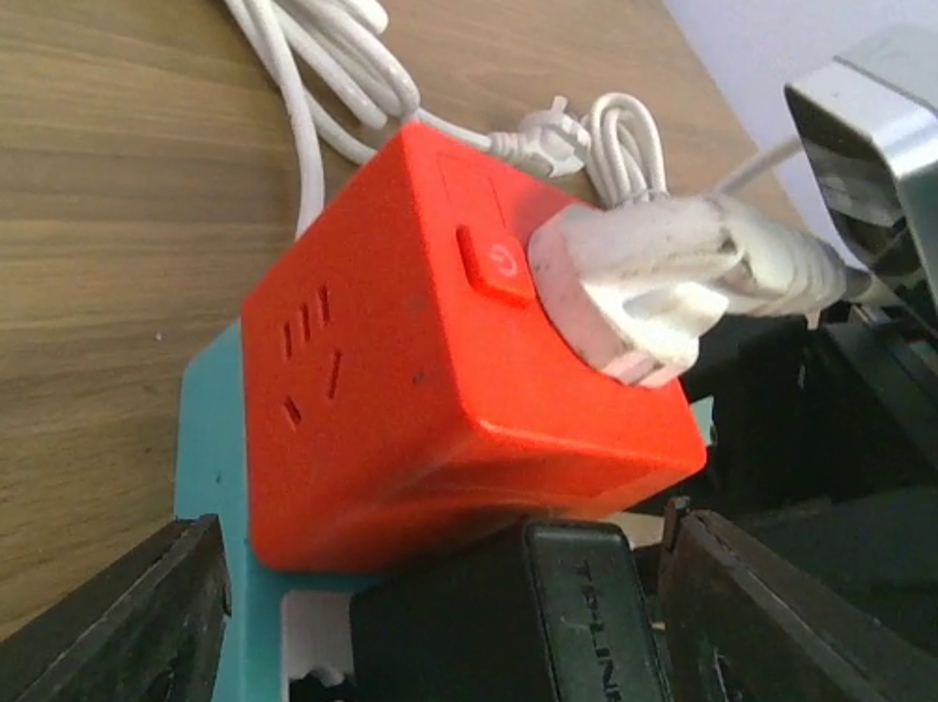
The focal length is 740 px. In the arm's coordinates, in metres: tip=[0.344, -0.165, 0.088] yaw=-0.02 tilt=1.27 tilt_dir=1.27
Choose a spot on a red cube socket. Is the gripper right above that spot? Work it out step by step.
Red cube socket: at (425, 413)
Where the gripper would land: (277, 639)
Offset right in the picture ~ -0.008 m (measured in the arm's xy plane; from this camera angle, the point appears right of the landing spot)
Offset up in the picture ~ 0.016 m
Picture right, in the arm's axes = (cos(yaw), sin(yaw)) = (cos(-0.02), sin(-0.02)) = (1.000, -0.020)
Picture up, in the arm's axes = (-sin(yaw), cos(yaw)) = (0.020, 1.000)
Move = offset right * picture right + offset up * picture up = -0.008 * (1.000, -0.020) + 0.016 * (0.020, 1.000) = (-0.008, 0.016) m
Target = tip + move = (0.344, -0.165) + (-0.008, 0.016) = (0.336, -0.149) m
Distance to move = sqrt((-0.008)**2 + 0.016**2) = 0.018 m
Lined up (within 0.02 m)? 0.018 < 0.02, so yes
